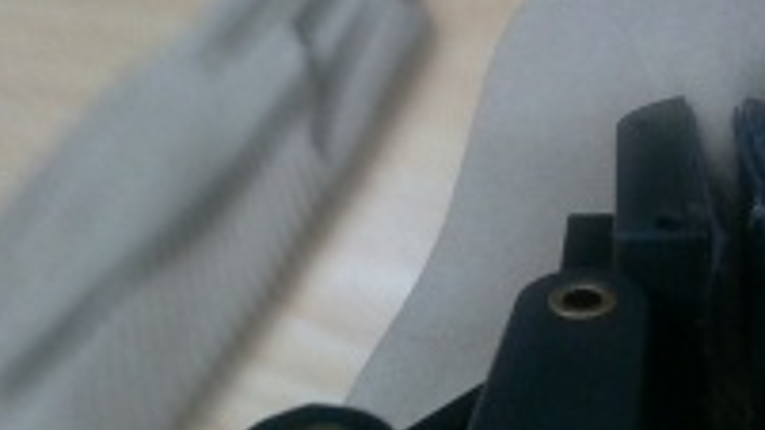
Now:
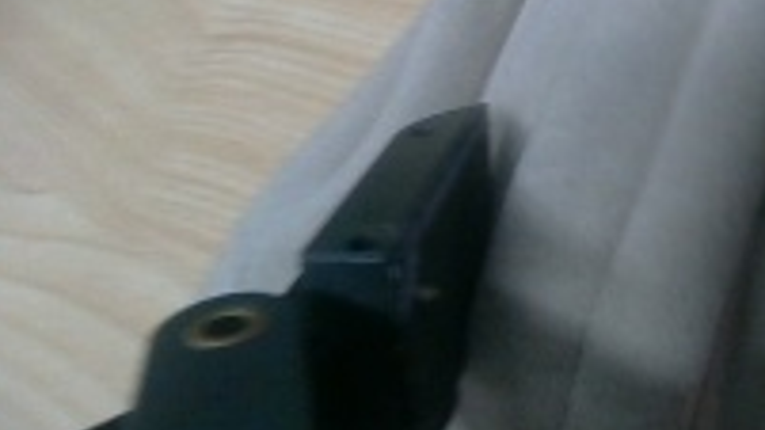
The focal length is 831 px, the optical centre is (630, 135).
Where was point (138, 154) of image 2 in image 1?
out of view
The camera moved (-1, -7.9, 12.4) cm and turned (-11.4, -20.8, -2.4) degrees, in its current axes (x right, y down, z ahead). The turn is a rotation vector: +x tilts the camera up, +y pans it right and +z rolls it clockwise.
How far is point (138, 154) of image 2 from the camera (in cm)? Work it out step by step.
Same point in image 1: out of view, so can't triangulate
Estimated depth ≈ 18.1 cm
